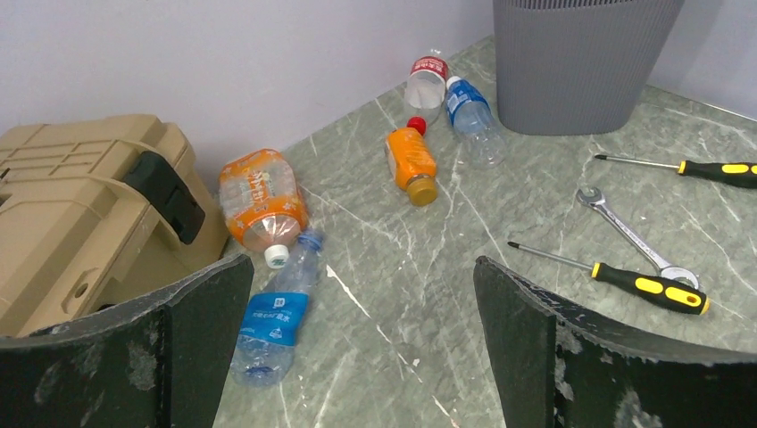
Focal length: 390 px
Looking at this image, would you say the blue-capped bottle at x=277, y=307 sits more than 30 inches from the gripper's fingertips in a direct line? No.
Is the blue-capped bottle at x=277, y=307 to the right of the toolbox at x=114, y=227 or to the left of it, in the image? right
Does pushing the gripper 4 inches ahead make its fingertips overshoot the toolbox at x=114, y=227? No.
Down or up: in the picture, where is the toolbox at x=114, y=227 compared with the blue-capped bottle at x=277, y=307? up
